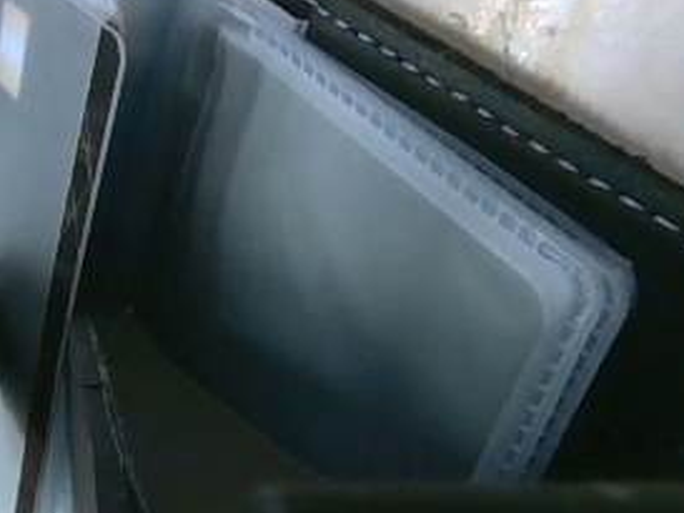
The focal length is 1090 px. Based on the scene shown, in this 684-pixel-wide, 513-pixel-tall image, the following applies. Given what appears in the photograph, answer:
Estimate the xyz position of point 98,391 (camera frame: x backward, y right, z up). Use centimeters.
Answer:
(-10.0, -2.2, -1.3)

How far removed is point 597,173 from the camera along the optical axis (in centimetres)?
10.0

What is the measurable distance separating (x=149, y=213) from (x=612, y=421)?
6.0 cm

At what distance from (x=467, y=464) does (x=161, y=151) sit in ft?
0.166

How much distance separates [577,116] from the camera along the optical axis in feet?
0.338

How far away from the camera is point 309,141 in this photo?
0.119 metres

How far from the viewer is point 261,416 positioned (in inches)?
5.22

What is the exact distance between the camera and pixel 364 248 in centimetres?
11.7

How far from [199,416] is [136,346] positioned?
0.067 ft

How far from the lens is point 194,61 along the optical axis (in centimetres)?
12.8

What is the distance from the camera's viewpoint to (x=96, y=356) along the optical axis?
0.108m

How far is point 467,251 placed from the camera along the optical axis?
10.8cm

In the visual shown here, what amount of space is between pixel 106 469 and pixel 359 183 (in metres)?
0.044

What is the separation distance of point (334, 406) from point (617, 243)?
3.8 cm

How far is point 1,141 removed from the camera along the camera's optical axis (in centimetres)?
13.7

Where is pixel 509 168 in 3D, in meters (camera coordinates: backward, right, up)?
(-0.106, 0.015, 0.008)

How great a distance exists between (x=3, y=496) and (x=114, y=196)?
0.047 meters

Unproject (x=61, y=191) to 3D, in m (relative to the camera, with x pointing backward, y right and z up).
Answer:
(-0.130, -0.034, 0.008)
